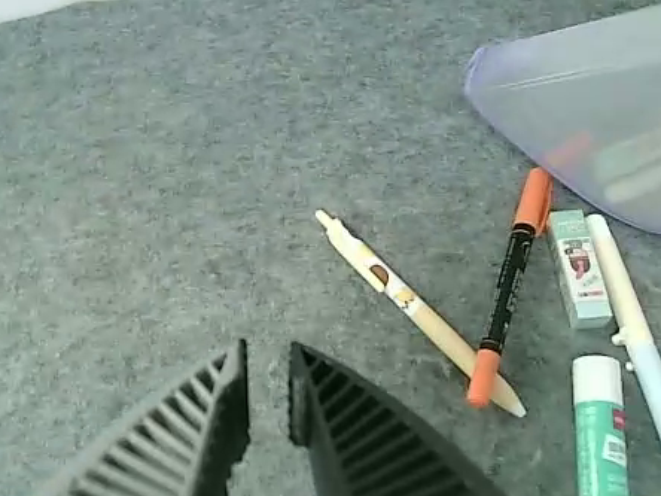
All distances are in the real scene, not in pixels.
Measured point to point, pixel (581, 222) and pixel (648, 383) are 83 mm apart.
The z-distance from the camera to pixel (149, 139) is 405 mm.
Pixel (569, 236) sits 340 mm from the camera.
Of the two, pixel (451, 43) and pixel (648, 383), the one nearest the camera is pixel (648, 383).
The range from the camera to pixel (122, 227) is 376 mm.
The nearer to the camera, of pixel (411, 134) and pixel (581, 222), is pixel (581, 222).
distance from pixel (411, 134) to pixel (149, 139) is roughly 158 mm
